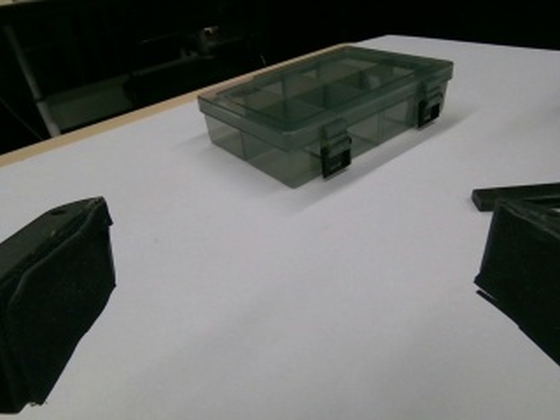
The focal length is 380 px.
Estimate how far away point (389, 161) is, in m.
0.304
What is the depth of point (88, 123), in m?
1.754
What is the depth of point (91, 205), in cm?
8.5
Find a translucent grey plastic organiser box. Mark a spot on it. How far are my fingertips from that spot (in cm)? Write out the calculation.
Where the fingertips would meet: at (303, 216), depth ≈ 11.2 cm
Translucent grey plastic organiser box: at (301, 118), depth ≈ 29.3 cm
Ahead = object depth − fingertip depth = 29.3 − 11.2 = 18.1 cm
Right of the fingertips ≈ 1.5 cm
Down from the fingertips ≈ -7.3 cm
Distance = √(ahead² + right² + down²) = √(18.1² + 1.5² + (-7.3)²) = 19.6 cm
